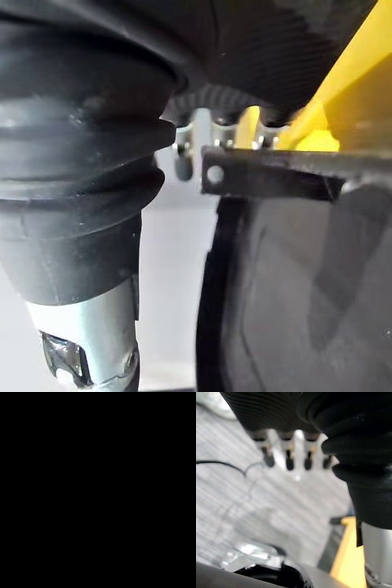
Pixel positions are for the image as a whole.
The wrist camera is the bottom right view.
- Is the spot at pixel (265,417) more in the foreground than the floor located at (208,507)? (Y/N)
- Y
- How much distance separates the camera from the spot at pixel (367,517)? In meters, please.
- Approximately 0.066 m
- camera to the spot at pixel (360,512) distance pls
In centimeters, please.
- Approximately 6.8 cm
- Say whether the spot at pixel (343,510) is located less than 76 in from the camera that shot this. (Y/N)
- Y
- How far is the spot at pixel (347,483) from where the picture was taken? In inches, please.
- Approximately 2.7 in
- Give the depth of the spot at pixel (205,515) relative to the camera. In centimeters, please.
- Approximately 48.1 cm
